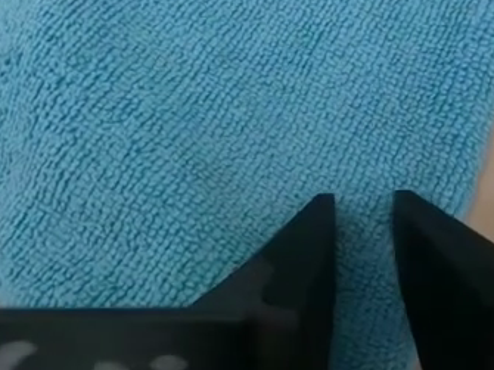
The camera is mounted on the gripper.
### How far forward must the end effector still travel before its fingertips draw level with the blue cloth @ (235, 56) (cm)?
Roughly 3.1 cm.

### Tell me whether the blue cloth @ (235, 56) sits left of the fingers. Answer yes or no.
Yes.

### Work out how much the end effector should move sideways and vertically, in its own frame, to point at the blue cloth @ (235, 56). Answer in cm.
Left 3.2 cm and up 3.0 cm.

